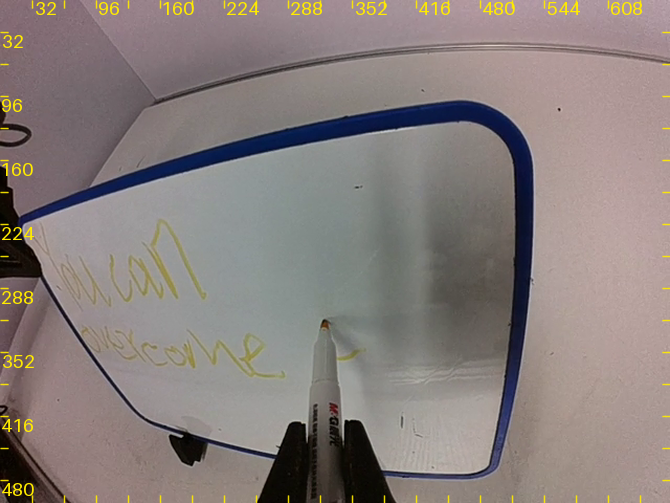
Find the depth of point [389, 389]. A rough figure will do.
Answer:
About 0.16 meters from the camera.
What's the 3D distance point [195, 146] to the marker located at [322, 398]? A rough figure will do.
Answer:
About 0.53 meters apart.
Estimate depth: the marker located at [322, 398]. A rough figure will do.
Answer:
That's 0.10 meters.
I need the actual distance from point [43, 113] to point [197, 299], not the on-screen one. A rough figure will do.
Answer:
Straight line: 0.69 meters.
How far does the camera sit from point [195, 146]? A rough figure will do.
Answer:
The depth is 0.54 meters.
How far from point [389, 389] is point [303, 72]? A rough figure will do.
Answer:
roughly 0.53 meters
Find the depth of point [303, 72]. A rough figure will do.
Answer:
0.54 meters.
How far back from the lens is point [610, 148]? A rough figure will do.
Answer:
The camera is 0.28 meters from point [610, 148].
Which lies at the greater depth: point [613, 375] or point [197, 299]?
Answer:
I think point [613, 375].
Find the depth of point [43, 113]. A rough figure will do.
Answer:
Its depth is about 0.52 meters.
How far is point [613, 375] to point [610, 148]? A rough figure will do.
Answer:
Roughly 0.23 meters.
